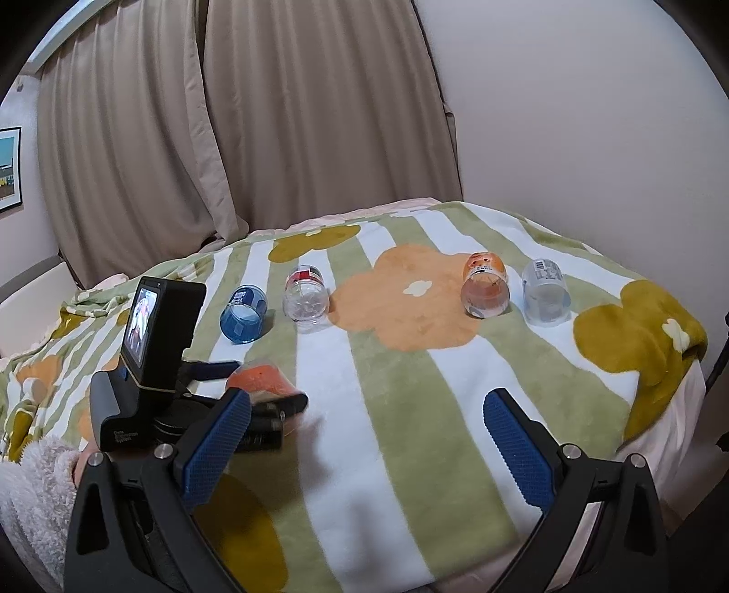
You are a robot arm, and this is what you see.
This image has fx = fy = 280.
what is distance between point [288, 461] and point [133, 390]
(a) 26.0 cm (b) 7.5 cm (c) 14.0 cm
c
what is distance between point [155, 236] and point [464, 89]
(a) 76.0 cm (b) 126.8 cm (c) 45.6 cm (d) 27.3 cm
b
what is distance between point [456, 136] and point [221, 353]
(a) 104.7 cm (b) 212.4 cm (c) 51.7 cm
a
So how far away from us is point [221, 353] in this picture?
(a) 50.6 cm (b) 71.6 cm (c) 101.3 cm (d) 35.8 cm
d
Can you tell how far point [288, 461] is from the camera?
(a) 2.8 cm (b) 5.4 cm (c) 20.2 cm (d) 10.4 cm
c
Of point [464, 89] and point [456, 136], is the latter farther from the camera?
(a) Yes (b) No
a
